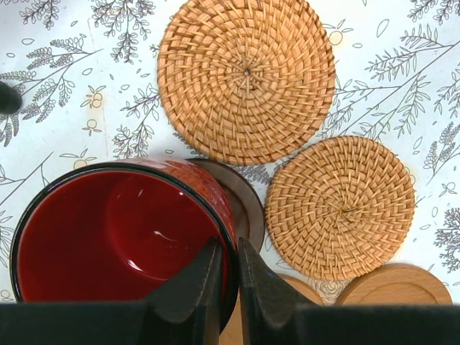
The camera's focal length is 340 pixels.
(1) To grab the glossy red ceramic cup, should the gripper head left or right in the camera's view?
A: right B: left
Solution: B
(2) To look directly at the glossy red ceramic cup, should a person sharing the camera's viewpoint turn left or right?
A: right B: left
Solution: B
(3) Which border of the frame, left or right, lies nearest the orange-brown coaster at (406, 284)?
A: left B: right
Solution: B
